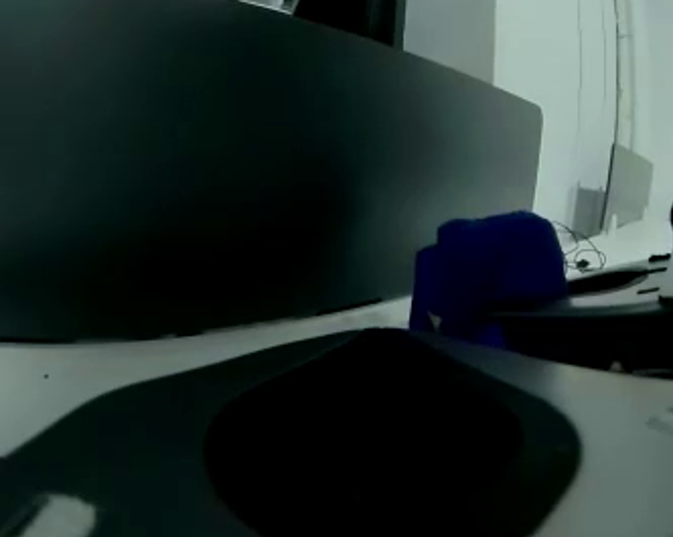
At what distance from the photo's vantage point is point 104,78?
0.477ft

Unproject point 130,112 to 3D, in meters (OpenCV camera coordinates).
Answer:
(-0.133, -0.089, 0.161)

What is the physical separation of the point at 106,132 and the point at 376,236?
225mm

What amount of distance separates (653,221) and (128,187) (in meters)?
1.603

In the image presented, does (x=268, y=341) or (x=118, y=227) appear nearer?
(x=118, y=227)

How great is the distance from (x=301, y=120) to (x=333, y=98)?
1.31 inches

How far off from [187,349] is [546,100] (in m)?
0.744

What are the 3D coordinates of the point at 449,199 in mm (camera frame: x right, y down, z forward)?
(122, -72, 312)

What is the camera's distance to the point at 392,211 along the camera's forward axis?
0.281 meters

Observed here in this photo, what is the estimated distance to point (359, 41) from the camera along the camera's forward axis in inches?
8.04

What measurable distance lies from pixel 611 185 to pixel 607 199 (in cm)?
4.0

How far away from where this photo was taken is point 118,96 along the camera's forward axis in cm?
15.4

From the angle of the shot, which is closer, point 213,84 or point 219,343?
point 213,84

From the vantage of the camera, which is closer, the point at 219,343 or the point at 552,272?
the point at 552,272

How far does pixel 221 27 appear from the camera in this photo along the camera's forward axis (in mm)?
161

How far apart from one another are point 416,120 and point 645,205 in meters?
1.433

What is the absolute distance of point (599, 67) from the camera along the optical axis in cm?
66.4

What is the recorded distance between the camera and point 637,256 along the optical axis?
0.483m

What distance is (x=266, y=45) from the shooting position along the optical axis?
17.8 cm

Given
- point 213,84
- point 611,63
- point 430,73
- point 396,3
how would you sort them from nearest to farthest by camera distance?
point 213,84 → point 430,73 → point 396,3 → point 611,63

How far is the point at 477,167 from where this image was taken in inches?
12.48

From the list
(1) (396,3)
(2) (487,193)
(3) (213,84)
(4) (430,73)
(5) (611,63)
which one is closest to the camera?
(3) (213,84)

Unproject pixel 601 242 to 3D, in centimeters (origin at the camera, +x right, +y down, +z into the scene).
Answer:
(65.0, -2.8, 60.2)
